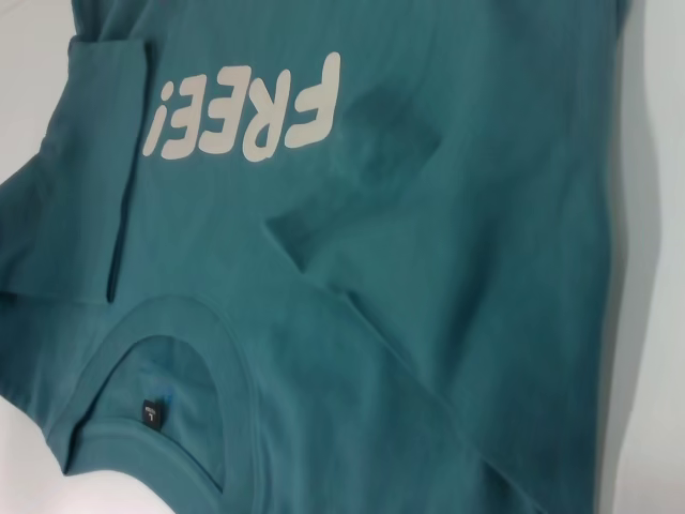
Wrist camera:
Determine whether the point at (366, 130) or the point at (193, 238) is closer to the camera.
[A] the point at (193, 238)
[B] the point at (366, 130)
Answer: B
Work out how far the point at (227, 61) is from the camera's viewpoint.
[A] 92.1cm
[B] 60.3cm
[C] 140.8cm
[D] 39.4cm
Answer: D
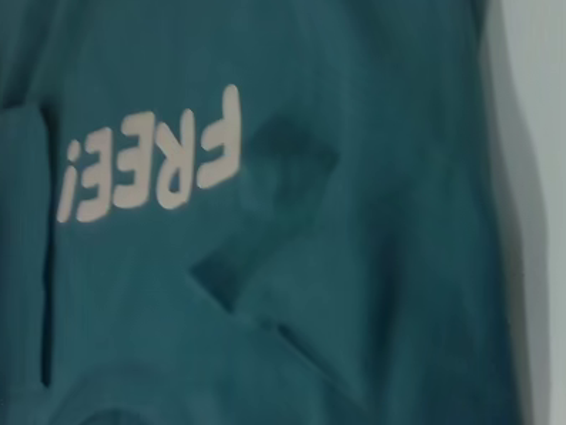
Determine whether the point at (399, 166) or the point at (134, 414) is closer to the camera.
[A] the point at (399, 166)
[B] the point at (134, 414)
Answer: A
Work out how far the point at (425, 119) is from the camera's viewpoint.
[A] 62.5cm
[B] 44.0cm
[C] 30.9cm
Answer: C
